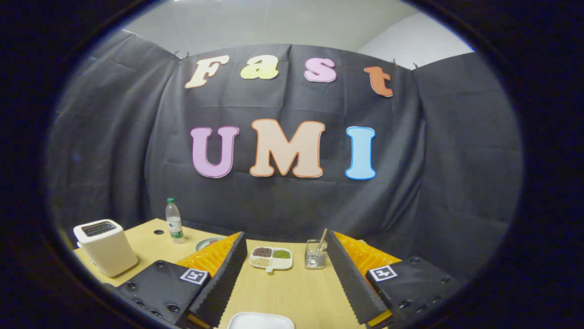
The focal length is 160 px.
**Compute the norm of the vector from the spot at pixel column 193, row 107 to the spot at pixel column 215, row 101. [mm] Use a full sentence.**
The distance separating the spot at pixel column 193, row 107 and the spot at pixel column 215, row 101 is roughly 147mm.

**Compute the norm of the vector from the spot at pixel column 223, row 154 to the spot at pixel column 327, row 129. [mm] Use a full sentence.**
The distance separating the spot at pixel column 223, row 154 and the spot at pixel column 327, row 129 is roughly 503mm.

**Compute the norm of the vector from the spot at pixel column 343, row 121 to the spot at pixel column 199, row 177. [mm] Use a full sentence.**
The distance separating the spot at pixel column 343, row 121 and the spot at pixel column 199, row 177 is roughly 782mm.

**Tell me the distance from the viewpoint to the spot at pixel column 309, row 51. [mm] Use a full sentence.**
The camera depth at the spot at pixel column 309, row 51 is 718mm.

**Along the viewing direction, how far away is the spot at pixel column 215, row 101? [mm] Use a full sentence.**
The spot at pixel column 215, row 101 appears at a camera distance of 734mm.

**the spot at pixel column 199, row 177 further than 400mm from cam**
yep

